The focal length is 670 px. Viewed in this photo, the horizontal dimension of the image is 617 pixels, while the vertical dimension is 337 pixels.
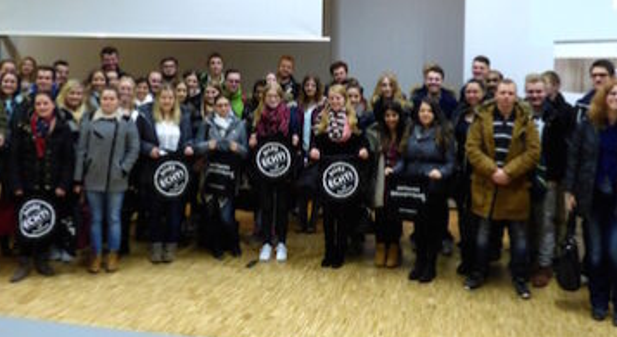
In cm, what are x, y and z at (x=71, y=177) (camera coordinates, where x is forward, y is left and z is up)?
(496, 175, -6)

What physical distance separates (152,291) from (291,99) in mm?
2122

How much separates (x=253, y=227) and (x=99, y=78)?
215cm

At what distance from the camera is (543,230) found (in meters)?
5.12

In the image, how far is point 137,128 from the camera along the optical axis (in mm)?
5179

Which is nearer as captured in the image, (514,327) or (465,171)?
(514,327)

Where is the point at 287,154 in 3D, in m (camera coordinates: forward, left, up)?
(5.46, 0.17, 0.11)

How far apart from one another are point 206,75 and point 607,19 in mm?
3790

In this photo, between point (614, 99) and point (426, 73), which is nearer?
point (614, 99)

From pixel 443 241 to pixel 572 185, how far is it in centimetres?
194

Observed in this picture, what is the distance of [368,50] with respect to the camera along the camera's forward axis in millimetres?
8844

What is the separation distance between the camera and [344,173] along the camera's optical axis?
5.22m

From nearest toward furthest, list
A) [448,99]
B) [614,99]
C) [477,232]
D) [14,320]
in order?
[14,320], [614,99], [477,232], [448,99]

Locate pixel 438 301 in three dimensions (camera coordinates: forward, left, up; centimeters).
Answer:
(470, -89, -91)

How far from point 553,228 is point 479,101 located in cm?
112

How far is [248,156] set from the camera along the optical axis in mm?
5608

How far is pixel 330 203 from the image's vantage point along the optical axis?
5.33 m

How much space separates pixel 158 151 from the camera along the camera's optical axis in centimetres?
519

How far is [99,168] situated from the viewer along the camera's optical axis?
501 cm

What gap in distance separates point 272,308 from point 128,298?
99 cm

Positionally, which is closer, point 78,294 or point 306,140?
point 78,294

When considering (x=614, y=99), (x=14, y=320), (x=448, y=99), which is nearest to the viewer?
(x=14, y=320)

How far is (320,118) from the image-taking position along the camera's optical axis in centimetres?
539
